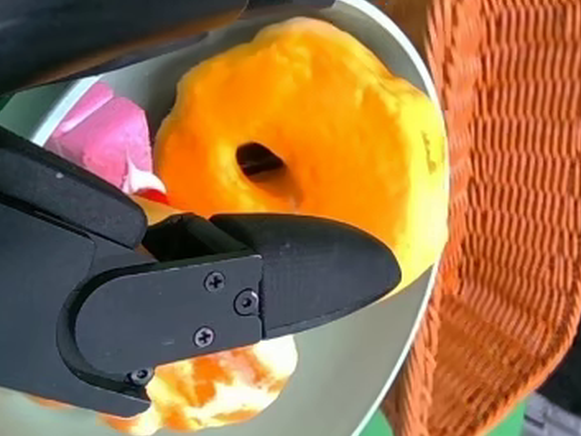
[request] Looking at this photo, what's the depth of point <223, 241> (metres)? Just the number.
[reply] 0.109
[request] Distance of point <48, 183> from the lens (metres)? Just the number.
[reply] 0.087
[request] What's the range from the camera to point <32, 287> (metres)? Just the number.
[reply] 0.086
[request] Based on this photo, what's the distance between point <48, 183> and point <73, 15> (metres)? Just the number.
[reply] 0.028
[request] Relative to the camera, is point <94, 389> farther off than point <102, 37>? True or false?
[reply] true
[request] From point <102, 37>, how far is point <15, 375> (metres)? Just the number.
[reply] 0.048
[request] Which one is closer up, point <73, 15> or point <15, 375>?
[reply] point <73, 15>
